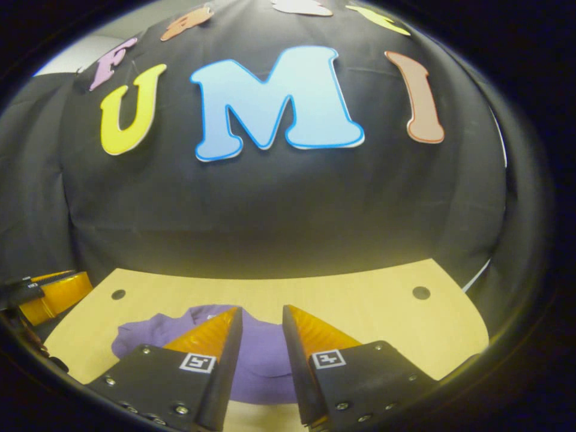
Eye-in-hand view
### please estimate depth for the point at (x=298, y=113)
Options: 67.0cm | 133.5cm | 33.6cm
33.6cm

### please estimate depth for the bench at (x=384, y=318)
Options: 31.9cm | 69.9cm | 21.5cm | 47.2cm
31.9cm

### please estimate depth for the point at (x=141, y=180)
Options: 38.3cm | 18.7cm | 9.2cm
38.3cm

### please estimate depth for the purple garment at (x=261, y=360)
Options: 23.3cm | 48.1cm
23.3cm

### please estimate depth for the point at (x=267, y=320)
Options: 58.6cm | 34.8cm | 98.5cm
34.8cm

